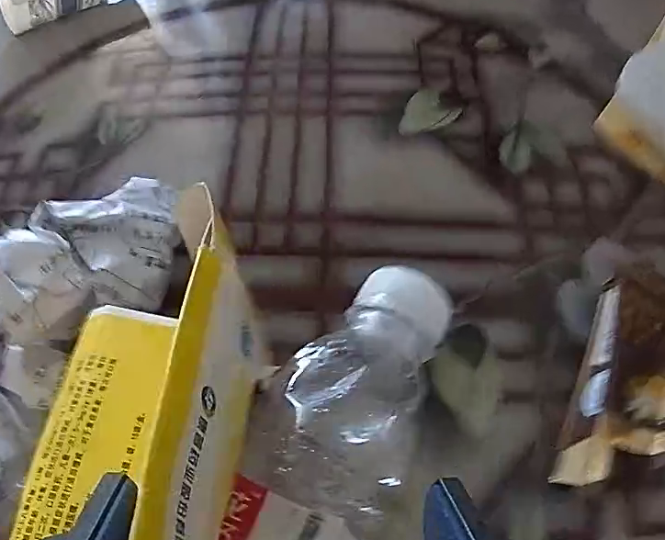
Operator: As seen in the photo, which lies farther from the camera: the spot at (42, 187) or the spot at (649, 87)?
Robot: spot at (42, 187)
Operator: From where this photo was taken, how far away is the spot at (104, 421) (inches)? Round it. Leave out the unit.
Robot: 5
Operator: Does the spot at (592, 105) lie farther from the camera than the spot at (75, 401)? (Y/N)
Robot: Y
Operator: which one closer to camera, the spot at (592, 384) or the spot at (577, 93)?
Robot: spot at (592, 384)
